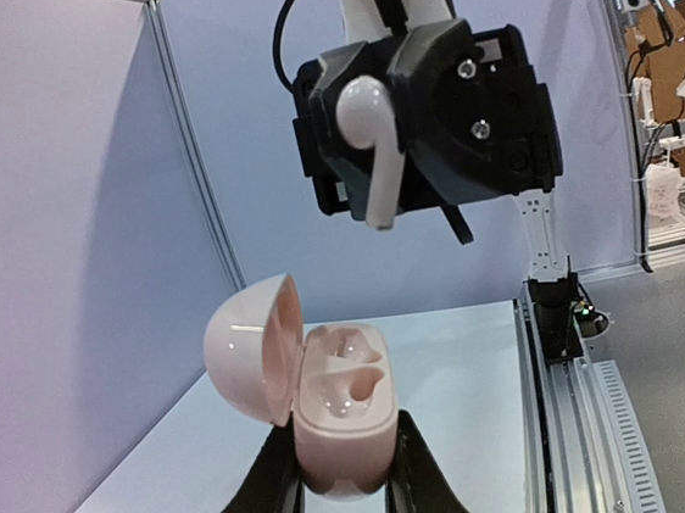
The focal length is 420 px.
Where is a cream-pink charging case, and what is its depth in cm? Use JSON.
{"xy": [330, 379], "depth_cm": 8.0}
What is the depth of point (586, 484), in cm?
36.8
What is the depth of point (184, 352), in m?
0.884
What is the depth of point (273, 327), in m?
0.081
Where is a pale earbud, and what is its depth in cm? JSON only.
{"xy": [363, 110], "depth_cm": 8.1}
